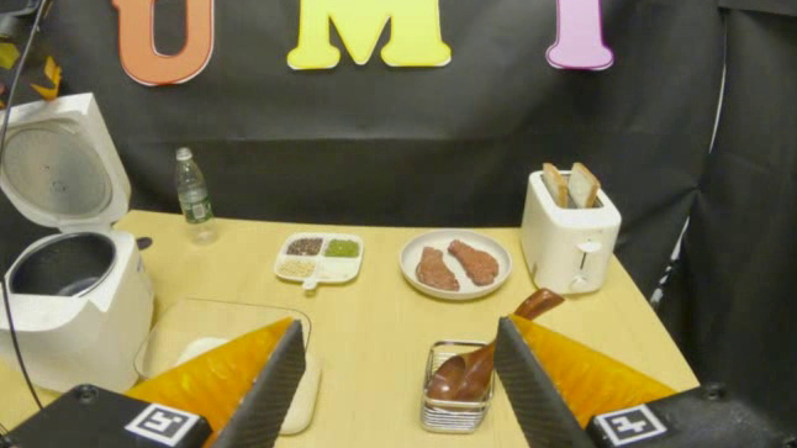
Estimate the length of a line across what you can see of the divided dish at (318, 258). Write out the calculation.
True span ≈ 16.3 cm
Edges: (275, 261), (362, 261)
Apparent span = 362 - 275 = 87 px
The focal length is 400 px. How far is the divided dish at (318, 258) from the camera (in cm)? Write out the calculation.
Distance = focal length * true span / apparent span = 400 * 16.3 / 87 = 74.9 cm
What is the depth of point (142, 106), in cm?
83.5
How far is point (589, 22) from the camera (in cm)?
77.2
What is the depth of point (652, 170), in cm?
88.0
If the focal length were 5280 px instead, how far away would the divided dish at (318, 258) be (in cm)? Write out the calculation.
Distance = focal length * true span / apparent span = 5280 * 16.3 / 87 = 989.2 cm
